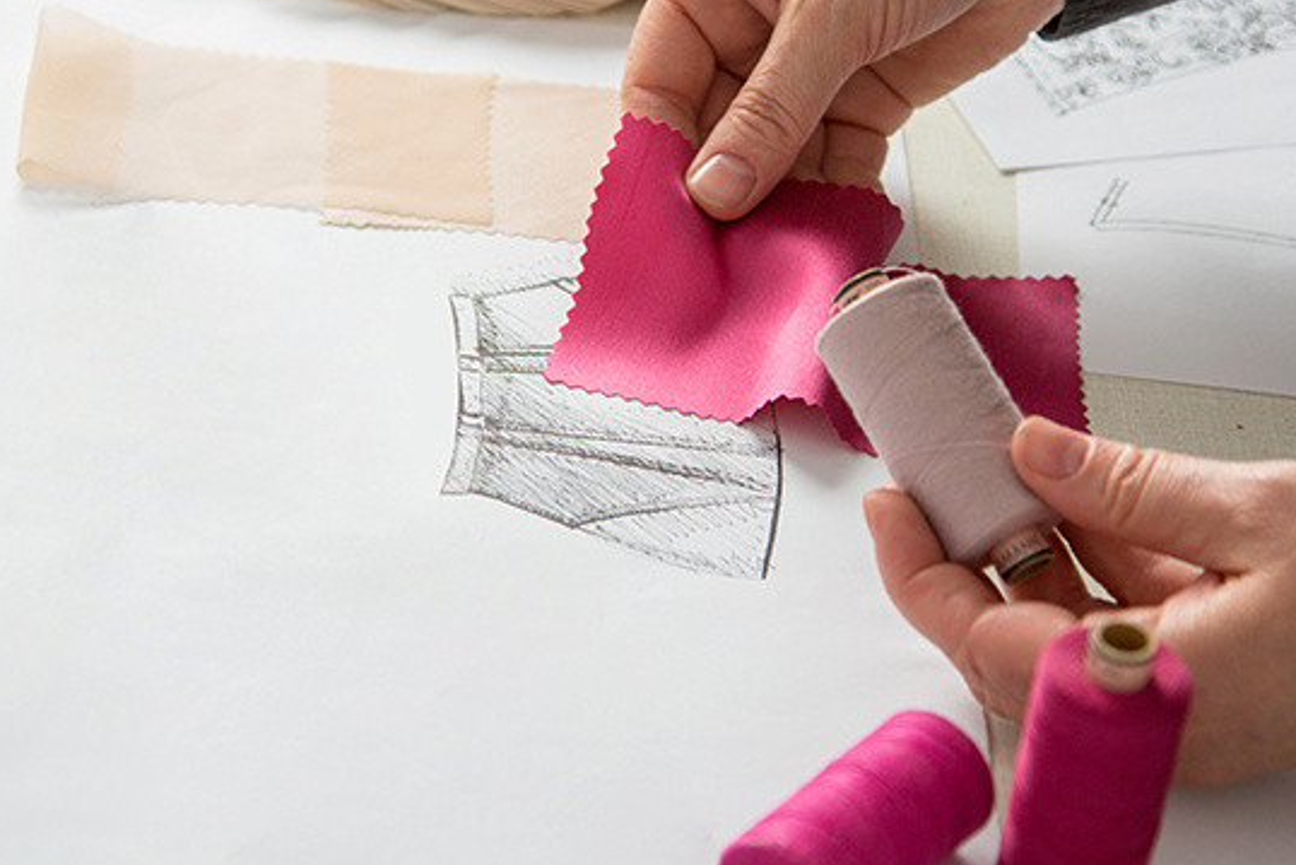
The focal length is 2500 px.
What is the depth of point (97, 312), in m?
0.637
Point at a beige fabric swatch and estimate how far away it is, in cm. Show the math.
Pixel: (309, 136)
Edge pixels: (25, 104), (601, 167)
Size in pixels = sqrt((601 - 25)^2 + (167 - 104)^2) = 579 px
Physical size: about 16.1 cm
Depth = focal length * physical size / size in pixels = 2500 * 16.1 / 579 = 69.5 cm
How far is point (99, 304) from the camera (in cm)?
63.9
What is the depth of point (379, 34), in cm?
73.5
